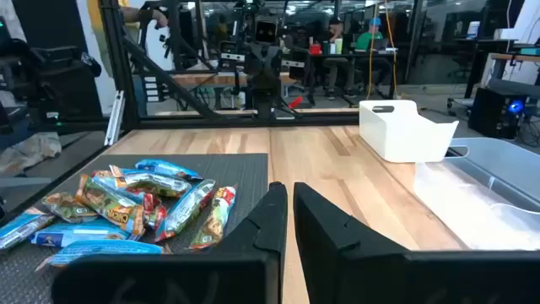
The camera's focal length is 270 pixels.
ok so the point at [497, 208] and the point at [141, 207], which one is further away from the camera in this shot
A. the point at [497, 208] B. the point at [141, 207]
A

Is the point at [65, 111] more than 0.38 m from where the picture was taken?
A. Yes B. No
A

From the camera, how far is the point at [369, 44]?
A. 4.416 m B. 9.046 m
A

Give an estimate of the distance between the point at [141, 207] and the point at [65, 111].
A. 0.619 m B. 0.383 m C. 1.621 m D. 1.002 m
A

